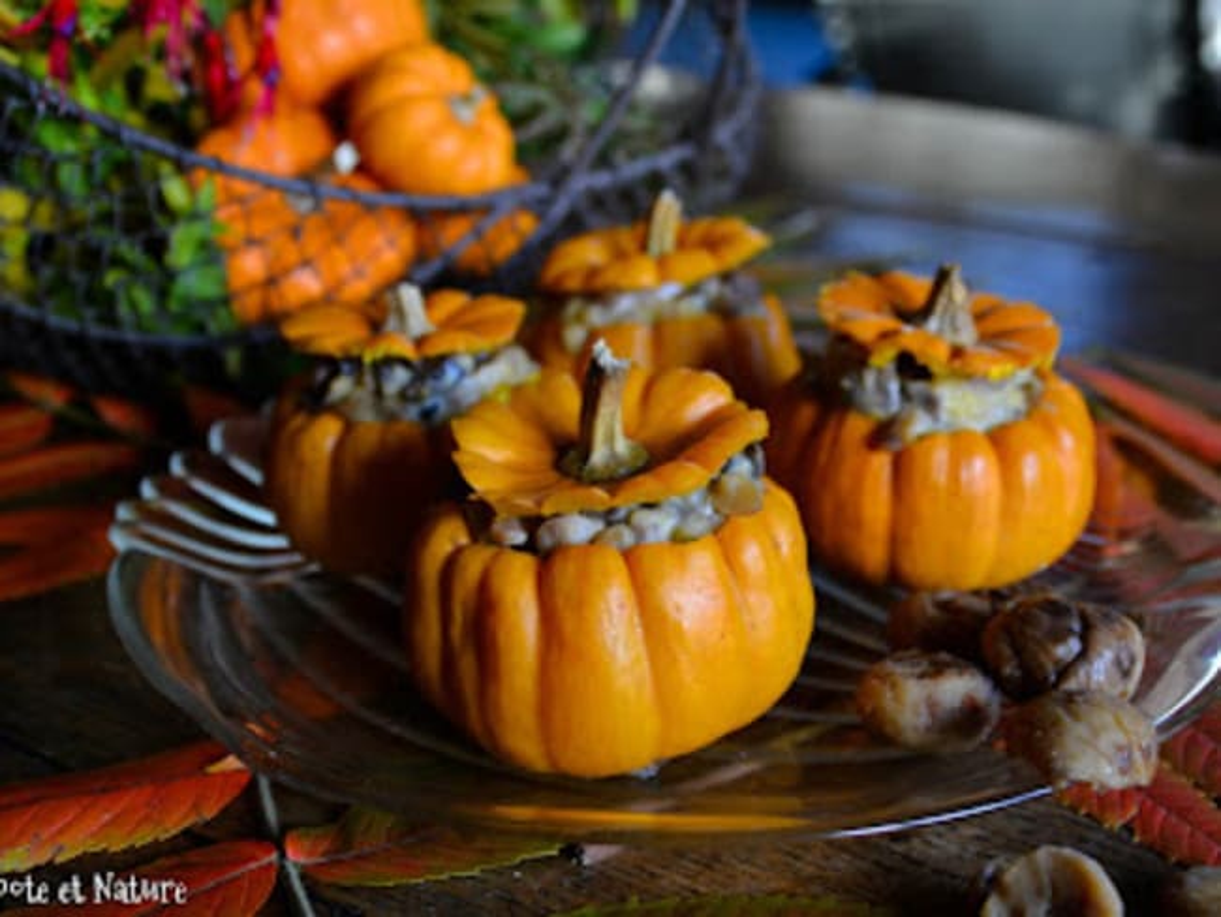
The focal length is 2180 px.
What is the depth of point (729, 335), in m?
0.530
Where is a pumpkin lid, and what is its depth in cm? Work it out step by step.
Location: (603, 438)
Edges: (457, 461), (765, 416)
Apparent size = √((765 − 457)² + (461 − 416)²) = 311 px
Physical size ≈ 6.2 cm
Depth = focal length × physical size ÷ apparent size = 2180 × 6.2 ÷ 311 = 43.5 cm
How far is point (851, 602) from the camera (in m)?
0.492
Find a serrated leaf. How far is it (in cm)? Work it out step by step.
Location: (401, 850)
Edges: (284, 850), (558, 850)
Apparent size = 558 − 284 = 274 px
Physical size ≈ 5.2 cm
Depth = focal length × physical size ÷ apparent size = 2180 × 5.2 ÷ 274 = 41.4 cm
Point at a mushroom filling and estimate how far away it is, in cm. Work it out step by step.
Location: (645, 515)
Edges: (485, 540), (761, 489)
Apparent size = √((761 − 485)² + (540 − 489)²) = 281 px
Physical size ≈ 5.4 cm
Depth = focal length × physical size ÷ apparent size = 2180 × 5.4 ÷ 281 = 41.9 cm
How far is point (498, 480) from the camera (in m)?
0.422
